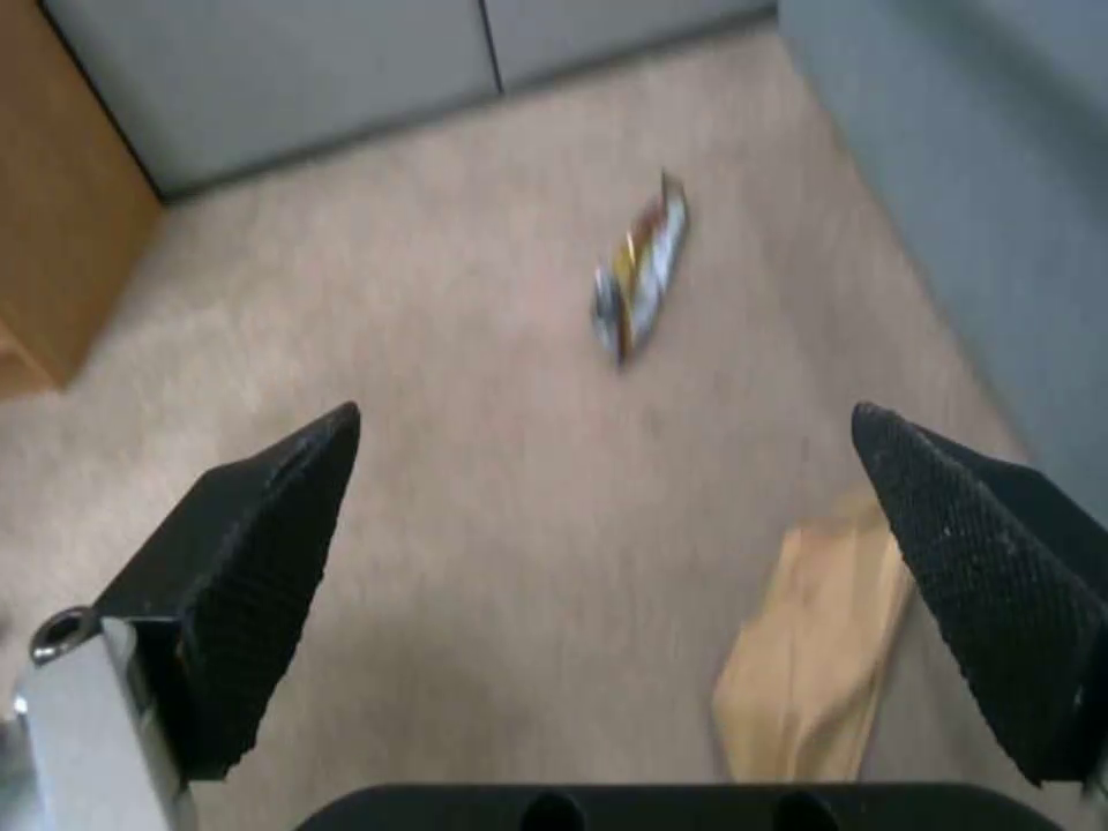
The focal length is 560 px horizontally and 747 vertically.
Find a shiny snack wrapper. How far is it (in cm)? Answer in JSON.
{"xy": [633, 284], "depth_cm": 53.5}
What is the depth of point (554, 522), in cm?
44.8
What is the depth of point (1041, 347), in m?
0.358
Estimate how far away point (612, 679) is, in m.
0.374
